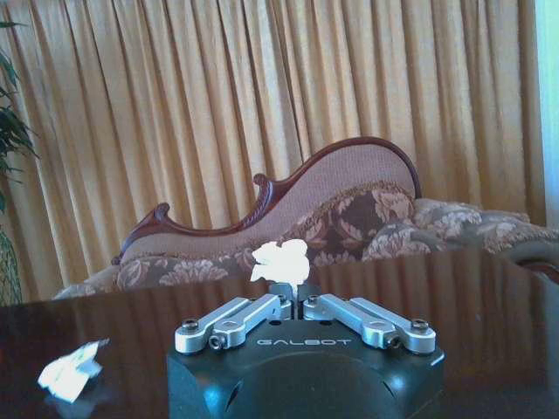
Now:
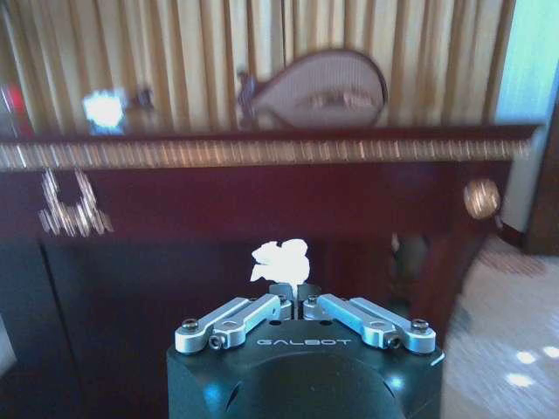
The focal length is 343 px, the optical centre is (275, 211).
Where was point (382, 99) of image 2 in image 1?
[414, 186]
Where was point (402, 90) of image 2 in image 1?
[430, 165]
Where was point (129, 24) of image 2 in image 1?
[146, 144]
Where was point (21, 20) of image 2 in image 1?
[49, 158]
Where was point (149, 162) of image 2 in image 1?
out of view
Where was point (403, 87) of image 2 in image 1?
[431, 162]
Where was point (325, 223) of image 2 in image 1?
out of view
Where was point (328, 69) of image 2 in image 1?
[350, 164]
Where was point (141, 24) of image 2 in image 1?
[158, 143]
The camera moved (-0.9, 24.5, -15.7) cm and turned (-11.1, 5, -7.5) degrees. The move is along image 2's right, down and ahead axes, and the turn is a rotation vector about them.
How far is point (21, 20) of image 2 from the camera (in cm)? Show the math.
Match in image 1: (49, 158)
Lens distortion: small
Corrected for the turn = (49, 158) rotated by (11.1, -5, 7.5) degrees = (2, 45)
Shift in y = 45 - 20 = 25 px
Pixels from centre = 45 - 211 = -166 px
Depth = (focal length * move down - pixels from centre * move ahead) / shift = (343 * 24.5 - (-166) * (-15.7)) / 25 = (8403.5 - 2606.2) / 25 = 5797.3 / 25 = 231.9 cm
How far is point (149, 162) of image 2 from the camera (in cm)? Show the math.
Match in image 1: out of view, so can't triangulate
Estimated depth: about 43.2 cm
